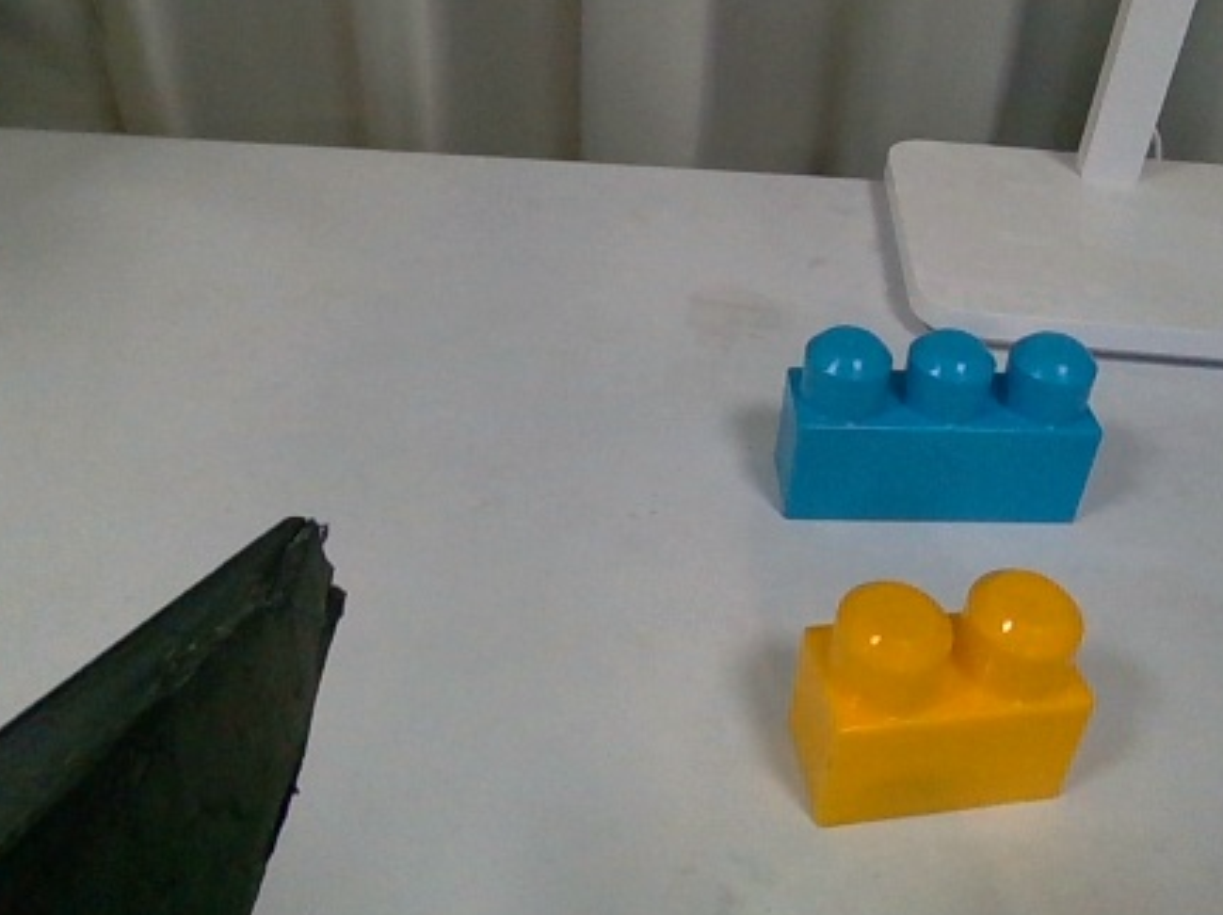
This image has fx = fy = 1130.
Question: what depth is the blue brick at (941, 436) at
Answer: 35 centimeters

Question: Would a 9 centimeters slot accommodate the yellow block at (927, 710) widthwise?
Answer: yes

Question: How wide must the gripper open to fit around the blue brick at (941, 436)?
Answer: 6 centimeters

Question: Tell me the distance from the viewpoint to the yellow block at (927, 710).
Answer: 26 centimeters

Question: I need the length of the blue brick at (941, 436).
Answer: 10 centimeters

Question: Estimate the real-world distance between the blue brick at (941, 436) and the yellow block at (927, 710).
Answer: 11 centimeters

